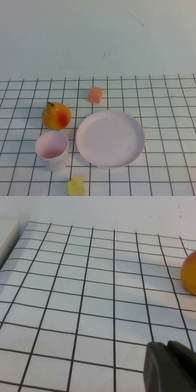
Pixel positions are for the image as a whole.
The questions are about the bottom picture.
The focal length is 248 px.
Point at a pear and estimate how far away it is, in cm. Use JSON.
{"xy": [192, 275], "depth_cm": 34.6}
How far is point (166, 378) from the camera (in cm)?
8.2
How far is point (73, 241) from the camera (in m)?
0.459
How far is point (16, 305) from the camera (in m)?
0.319
